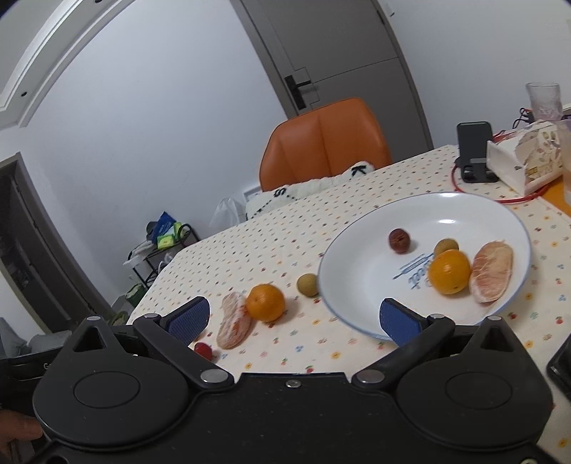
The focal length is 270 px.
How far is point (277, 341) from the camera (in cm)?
25.4
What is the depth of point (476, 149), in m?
0.336
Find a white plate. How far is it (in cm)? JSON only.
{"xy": [359, 268], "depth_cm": 28.0}
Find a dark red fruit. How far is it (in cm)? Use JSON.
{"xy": [399, 240], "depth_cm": 27.0}
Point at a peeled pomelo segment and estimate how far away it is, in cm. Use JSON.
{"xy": [490, 276], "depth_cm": 16.5}
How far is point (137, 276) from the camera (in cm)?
199.7
